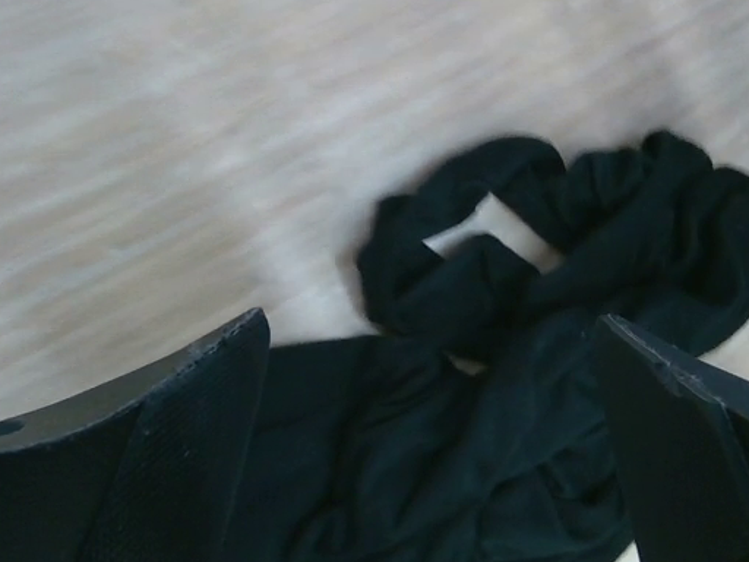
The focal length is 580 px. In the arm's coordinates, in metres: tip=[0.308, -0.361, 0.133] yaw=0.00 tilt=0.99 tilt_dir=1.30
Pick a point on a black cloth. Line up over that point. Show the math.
Black cloth: pixel (405, 474)
Going straight down, the gripper lands at: (334, 306)
Error right in the image ≈ 0.024 m
Error up in the image ≈ -0.069 m
Image right, in the arm's axes = (cos(yaw), sin(yaw)) = (cos(0.00), sin(0.00)) = (1.000, 0.000)
Image up, in the arm's axes = (-sin(yaw), cos(yaw)) = (0.000, 1.000)
Move = error right × image right + error up × image up = 0.024 × (1.000, 0.000) + (-0.069) × (0.000, 1.000) = (0.024, -0.069) m
Target = tip + move = (0.308, -0.361) + (0.024, -0.069) = (0.332, -0.430) m
Distance to move = √(0.024² + (-0.069)²) = 0.073 m
Lined up before moving (within 0.02 m)? 0.073 ≥ 0.02, so no
